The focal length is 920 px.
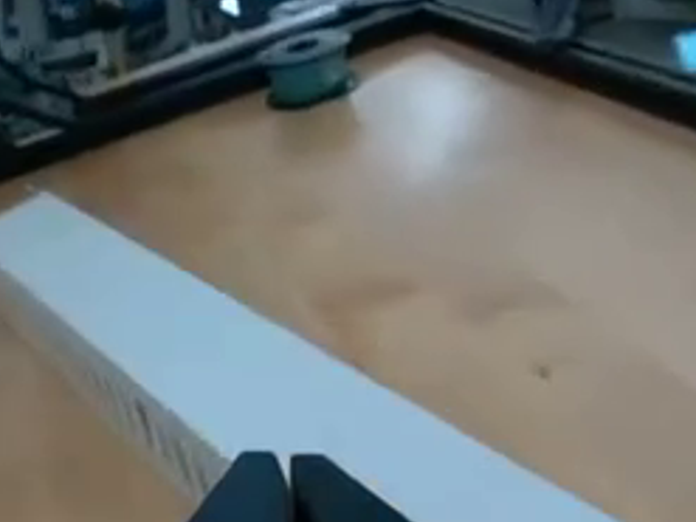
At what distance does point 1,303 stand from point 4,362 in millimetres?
40

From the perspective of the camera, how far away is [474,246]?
0.45 metres

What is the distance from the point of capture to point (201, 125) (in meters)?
0.68

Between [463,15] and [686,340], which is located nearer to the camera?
[686,340]

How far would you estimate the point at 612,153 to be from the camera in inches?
19.89

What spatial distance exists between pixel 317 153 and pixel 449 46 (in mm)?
179

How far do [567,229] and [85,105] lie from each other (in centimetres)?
41.3

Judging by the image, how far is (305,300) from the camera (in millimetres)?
433

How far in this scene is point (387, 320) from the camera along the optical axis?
0.41 metres

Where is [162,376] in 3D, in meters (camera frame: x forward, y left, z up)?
(0.302, 0.062, -0.038)

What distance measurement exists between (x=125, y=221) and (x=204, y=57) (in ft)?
0.78

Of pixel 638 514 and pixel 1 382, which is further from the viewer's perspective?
pixel 1 382

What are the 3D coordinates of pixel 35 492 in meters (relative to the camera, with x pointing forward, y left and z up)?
(0.345, 0.123, -0.091)

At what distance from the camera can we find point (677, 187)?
46.3 cm

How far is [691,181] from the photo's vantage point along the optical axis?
1.518 feet

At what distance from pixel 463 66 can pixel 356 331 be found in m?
0.32

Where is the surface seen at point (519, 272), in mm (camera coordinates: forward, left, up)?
(423, -72, -6)

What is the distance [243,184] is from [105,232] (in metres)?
0.17

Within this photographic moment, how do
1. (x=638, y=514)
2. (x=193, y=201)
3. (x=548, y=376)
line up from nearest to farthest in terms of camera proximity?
(x=638, y=514) → (x=548, y=376) → (x=193, y=201)

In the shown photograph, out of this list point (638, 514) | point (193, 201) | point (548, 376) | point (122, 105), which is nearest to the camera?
point (638, 514)

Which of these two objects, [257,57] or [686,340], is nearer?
[686,340]

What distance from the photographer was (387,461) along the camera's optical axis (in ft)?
0.80

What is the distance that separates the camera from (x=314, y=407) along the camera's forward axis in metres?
0.27
